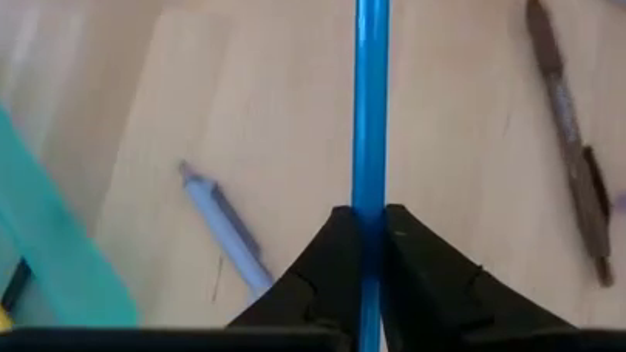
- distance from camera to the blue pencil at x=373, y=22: 9.6 cm
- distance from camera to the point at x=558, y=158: 22.8 cm
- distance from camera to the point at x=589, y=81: 23.2 cm
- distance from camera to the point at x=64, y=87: 28.9 cm
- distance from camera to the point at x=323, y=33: 26.4 cm
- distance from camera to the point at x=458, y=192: 23.4 cm
